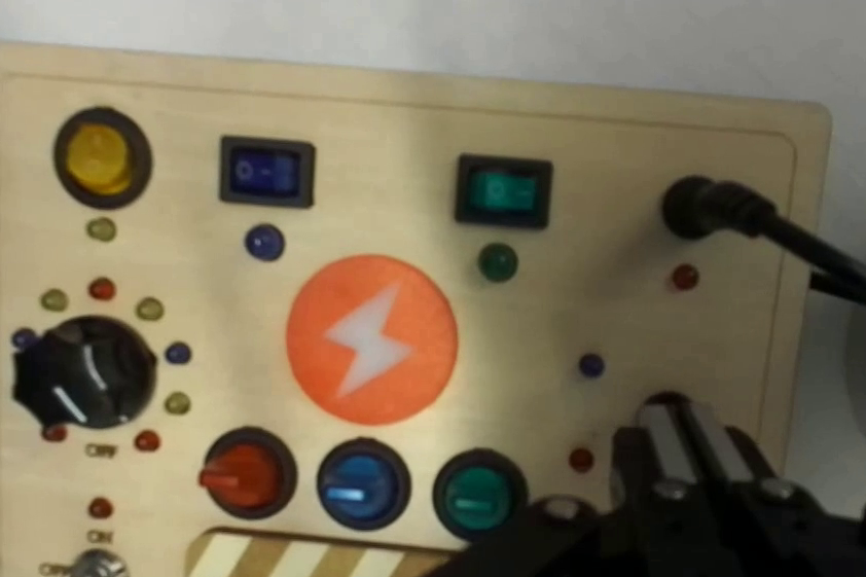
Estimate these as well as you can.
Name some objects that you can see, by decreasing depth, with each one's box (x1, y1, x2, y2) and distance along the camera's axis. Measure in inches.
- black plastic part: [204, 427, 297, 520], 7.0 in
- black plastic part: [433, 448, 529, 542], 6.9 in
- black plastic part: [52, 107, 153, 210], 6.7 in
- black plastic part: [219, 136, 317, 209], 6.6 in
- black plastic part: [455, 154, 553, 229], 6.6 in
- black plastic part: [13, 316, 156, 429], 6.6 in

